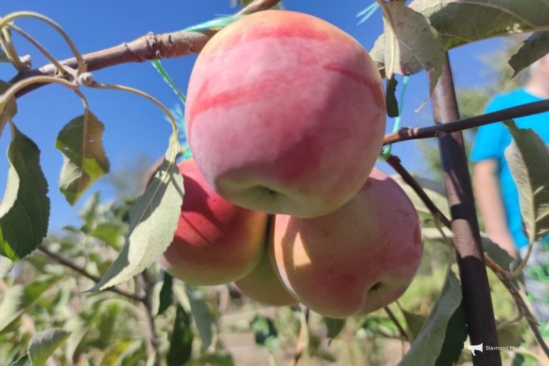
- In this picture, how far from the camera is the green leaf seen at [149, 223]? Roughly is fine.
- 33 centimetres
- I need to know: is the thin twig seen at [86, 273] over 90 centimetres from the camera?
- no
- Give an estimate of the distance between the thin twig seen at [86, 273] and the ripe red apple seen at [286, 113]. Roughly is fine.
- 33 centimetres
- Judge whether the ripe red apple seen at [286, 113] lies more than 50 centimetres away from the camera.
- no
